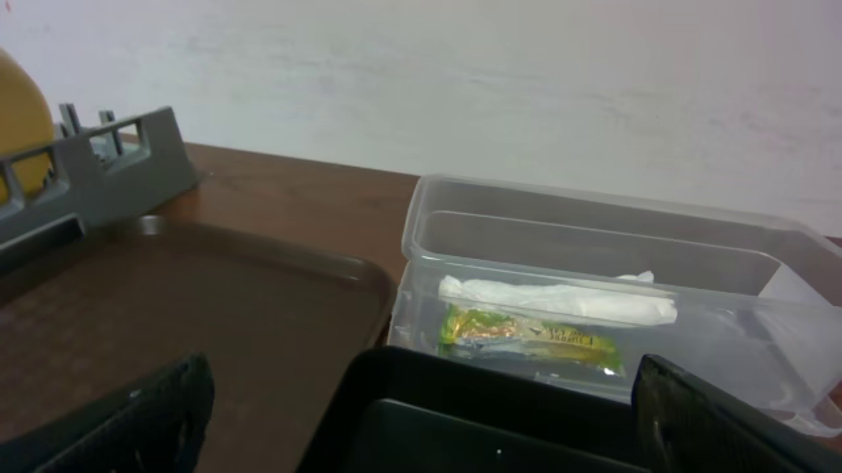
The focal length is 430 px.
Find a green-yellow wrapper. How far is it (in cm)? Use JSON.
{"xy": [483, 334], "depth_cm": 32.1}
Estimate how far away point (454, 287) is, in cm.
35.0
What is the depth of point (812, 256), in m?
0.327
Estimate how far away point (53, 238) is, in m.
0.371
